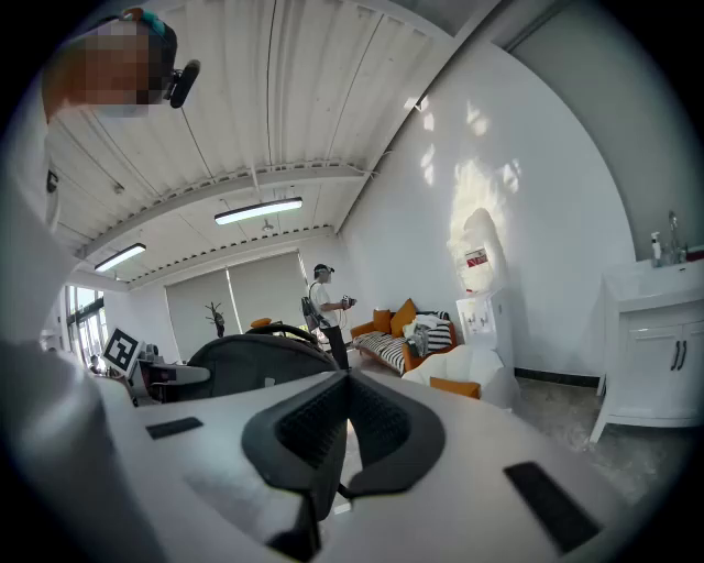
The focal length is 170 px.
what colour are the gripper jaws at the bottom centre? The gripper jaws are black.
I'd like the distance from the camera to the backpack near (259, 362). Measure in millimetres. The backpack near (259, 362) sits about 270 mm away.
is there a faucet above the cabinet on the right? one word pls Yes
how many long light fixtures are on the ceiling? There are two long light fixtures on the ceiling.
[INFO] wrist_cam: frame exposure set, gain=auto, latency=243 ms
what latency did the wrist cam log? The wrist cam logged a latency of 243 ms.
